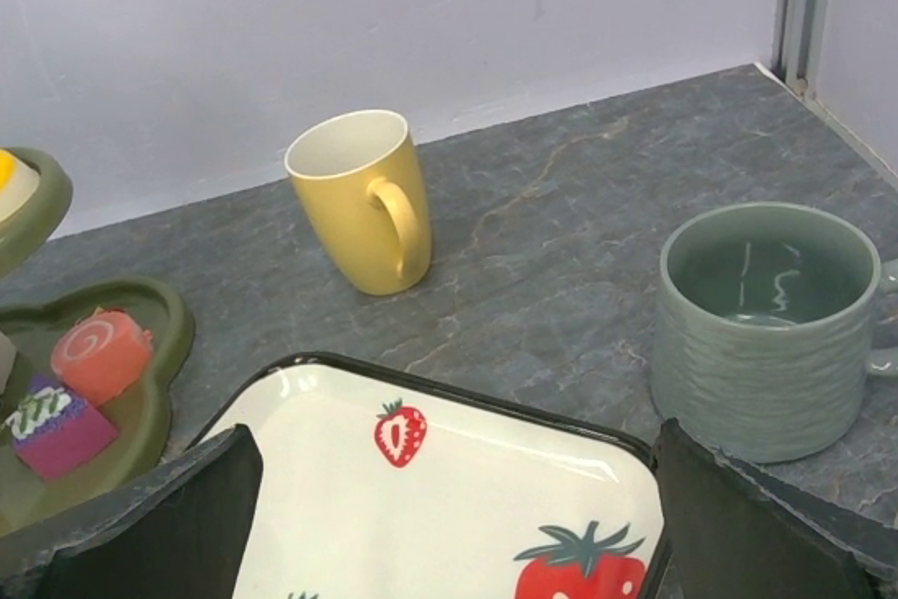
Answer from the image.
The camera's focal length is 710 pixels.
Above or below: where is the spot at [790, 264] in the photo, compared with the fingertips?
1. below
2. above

2

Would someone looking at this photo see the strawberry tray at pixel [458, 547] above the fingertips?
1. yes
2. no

2

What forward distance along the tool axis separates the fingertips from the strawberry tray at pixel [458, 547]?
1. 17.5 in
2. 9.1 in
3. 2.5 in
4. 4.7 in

3

